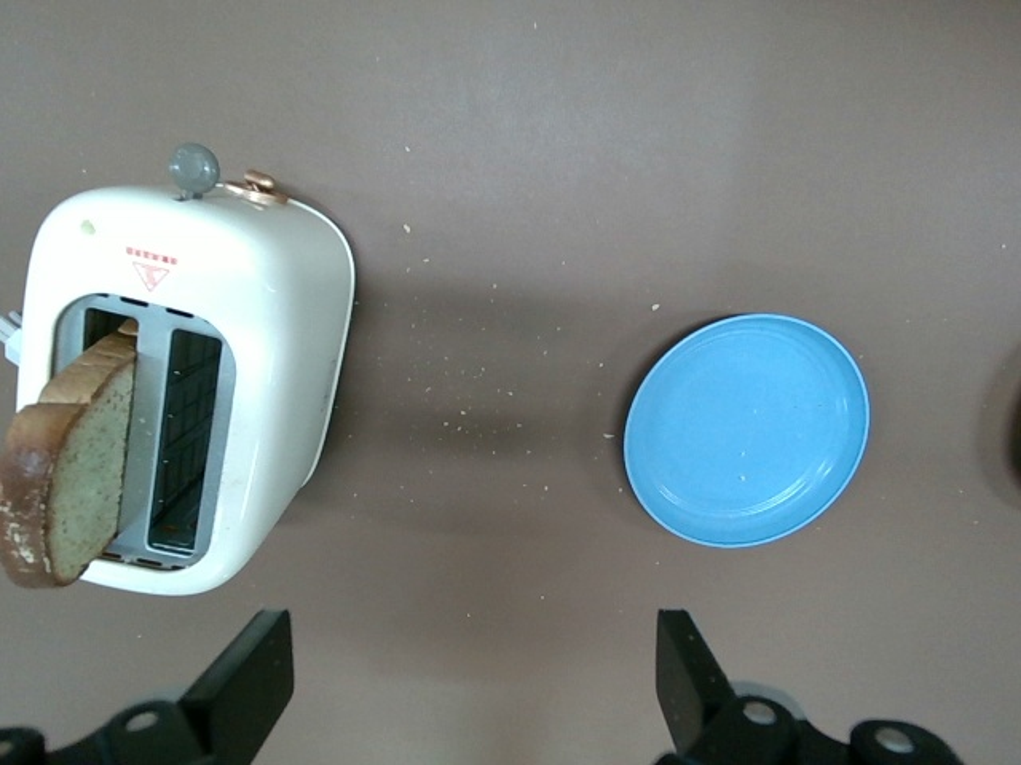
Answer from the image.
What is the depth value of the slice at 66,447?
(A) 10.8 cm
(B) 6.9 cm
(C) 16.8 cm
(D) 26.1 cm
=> D
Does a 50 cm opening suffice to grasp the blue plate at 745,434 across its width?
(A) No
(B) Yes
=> B
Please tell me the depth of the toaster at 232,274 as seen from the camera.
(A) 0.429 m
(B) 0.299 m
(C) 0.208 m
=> B
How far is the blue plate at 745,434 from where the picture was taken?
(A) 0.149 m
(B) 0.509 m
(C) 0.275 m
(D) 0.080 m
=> B
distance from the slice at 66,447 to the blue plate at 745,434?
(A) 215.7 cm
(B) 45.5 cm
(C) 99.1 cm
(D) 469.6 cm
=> B
